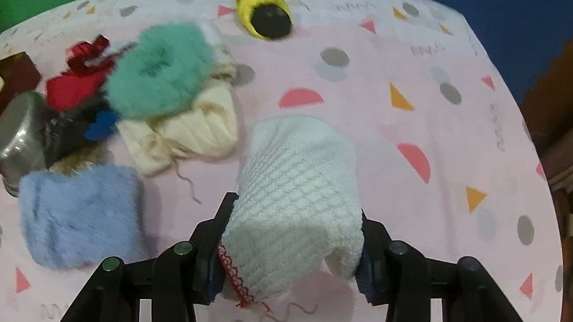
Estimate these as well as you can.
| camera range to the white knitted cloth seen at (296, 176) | 9.6 centimetres. |
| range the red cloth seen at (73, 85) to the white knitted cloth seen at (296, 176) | 22.4 centimetres. |
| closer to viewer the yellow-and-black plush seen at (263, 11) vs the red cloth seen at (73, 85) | The red cloth. |
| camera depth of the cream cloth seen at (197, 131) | 17.1 centimetres. |
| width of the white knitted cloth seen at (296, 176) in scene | 4.9 centimetres. |
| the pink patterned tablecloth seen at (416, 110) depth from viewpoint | 22.6 centimetres. |
